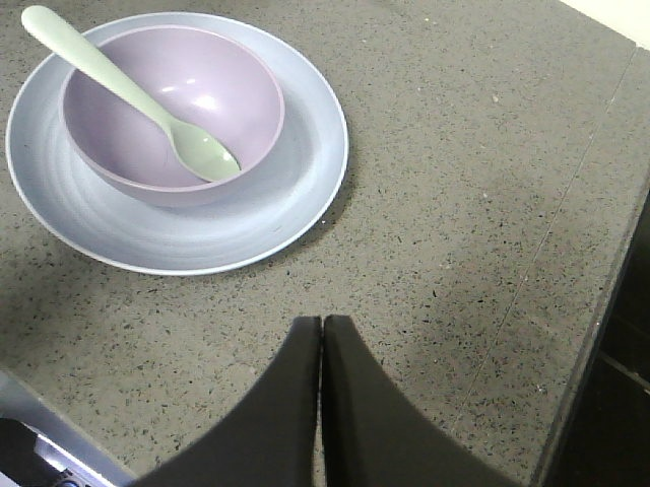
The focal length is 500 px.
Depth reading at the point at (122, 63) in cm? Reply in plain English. In camera coordinates, the point at (122, 63) has a depth of 32.8cm.
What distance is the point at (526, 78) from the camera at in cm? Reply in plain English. The distance from the camera to the point at (526, 78) comes out to 46.9cm.
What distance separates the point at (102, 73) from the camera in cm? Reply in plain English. The range from the camera to the point at (102, 73) is 30.0cm.
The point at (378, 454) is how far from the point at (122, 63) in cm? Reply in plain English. The segment joining the point at (122, 63) and the point at (378, 454) has a length of 32.3cm.
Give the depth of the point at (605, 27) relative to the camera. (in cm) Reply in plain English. The distance from the camera to the point at (605, 27) comes out to 53.7cm.
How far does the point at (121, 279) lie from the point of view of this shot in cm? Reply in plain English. In camera coordinates, the point at (121, 279) has a depth of 30.0cm.
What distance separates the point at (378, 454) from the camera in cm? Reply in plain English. The camera sees the point at (378, 454) at a depth of 6.7cm.
